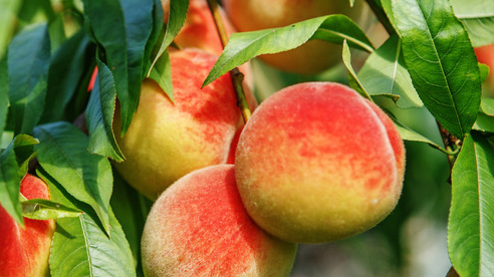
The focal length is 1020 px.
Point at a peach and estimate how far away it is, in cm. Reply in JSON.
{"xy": [319, 163], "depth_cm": 44.7}
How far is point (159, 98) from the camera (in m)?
0.504
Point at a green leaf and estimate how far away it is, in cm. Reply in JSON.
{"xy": [480, 226], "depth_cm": 45.0}
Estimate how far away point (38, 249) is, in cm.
46.7
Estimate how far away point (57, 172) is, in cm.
47.9
